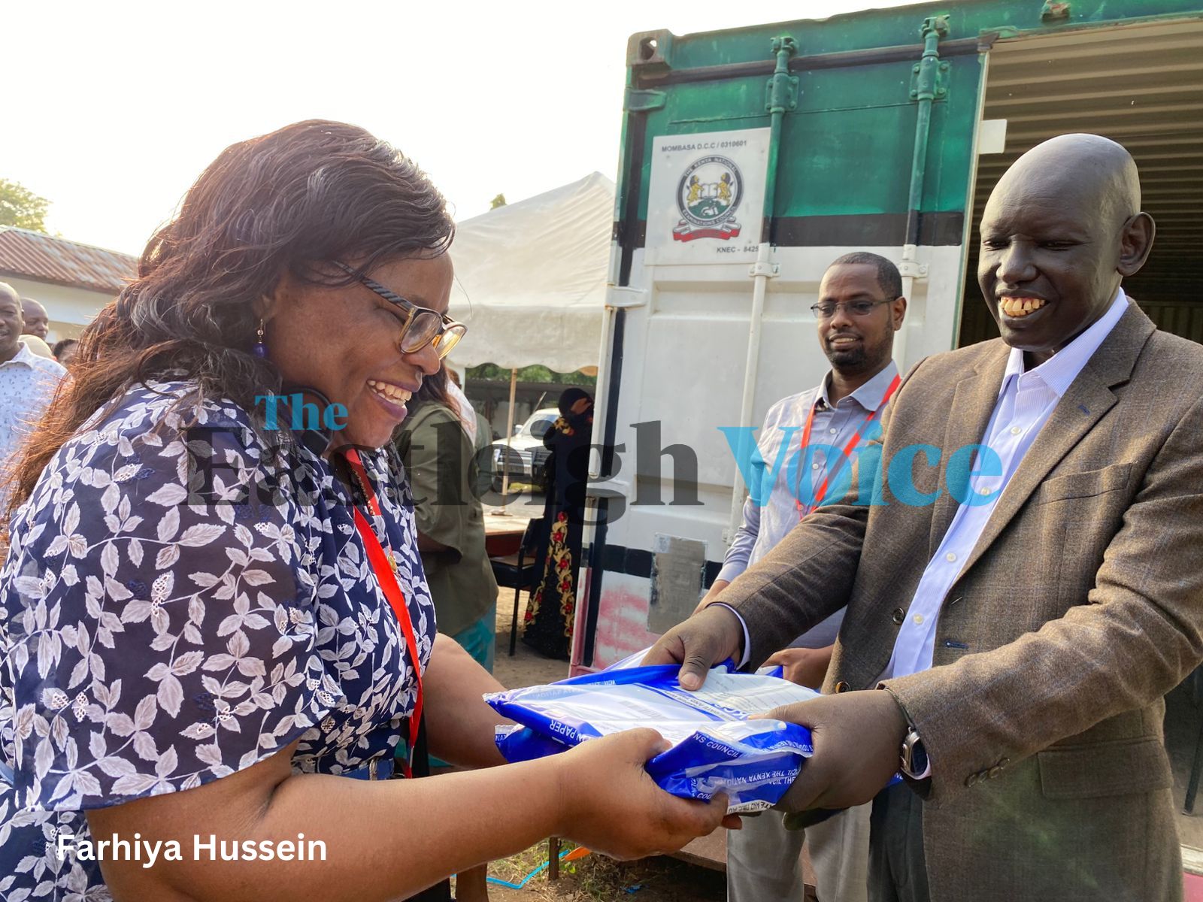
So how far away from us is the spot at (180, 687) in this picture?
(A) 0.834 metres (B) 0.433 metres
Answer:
(A)
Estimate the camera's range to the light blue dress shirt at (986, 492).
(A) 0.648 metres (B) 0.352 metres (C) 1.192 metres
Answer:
(C)
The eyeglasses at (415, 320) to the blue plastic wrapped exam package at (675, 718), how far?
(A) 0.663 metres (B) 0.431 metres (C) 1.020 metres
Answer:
(B)
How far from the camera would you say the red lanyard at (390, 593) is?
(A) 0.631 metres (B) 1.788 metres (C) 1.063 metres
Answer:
(C)
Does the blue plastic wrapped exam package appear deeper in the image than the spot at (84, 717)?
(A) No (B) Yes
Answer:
(B)
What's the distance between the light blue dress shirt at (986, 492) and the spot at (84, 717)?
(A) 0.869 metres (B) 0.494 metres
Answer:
(A)
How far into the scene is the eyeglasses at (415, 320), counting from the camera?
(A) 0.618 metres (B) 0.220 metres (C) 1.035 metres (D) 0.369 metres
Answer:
(C)
